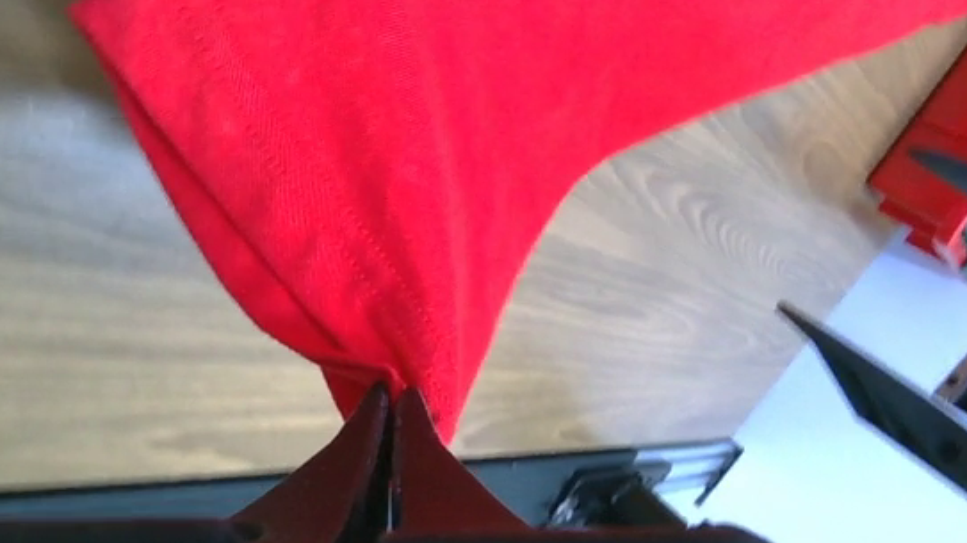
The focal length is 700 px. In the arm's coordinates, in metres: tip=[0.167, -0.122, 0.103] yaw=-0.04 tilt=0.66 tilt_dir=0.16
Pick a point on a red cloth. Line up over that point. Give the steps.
Red cloth: pixel (371, 79)
Going straight down, the gripper lands at: (365, 371)
Gap right in the picture ~ 0.042 m
Gap up in the picture ~ 0.036 m
Picture right, in the arm's axes = (cos(yaw), sin(yaw)) = (cos(-0.04), sin(-0.04)) = (0.999, -0.040)
Picture up, in the arm's axes = (-sin(yaw), cos(yaw)) = (0.040, 0.999)
Move = gap right * picture right + gap up * picture up = 0.042 * (0.999, -0.040) + 0.036 * (0.040, 0.999) = (0.043, 0.034) m
New position = tip + move = (0.167, -0.122) + (0.043, 0.034) = (0.210, -0.088) m
Distance to move = sqrt(0.043**2 + 0.034**2) = 0.055 m
Lined up before the move (within 0.02 m)? 0.055 >= 0.02, so no
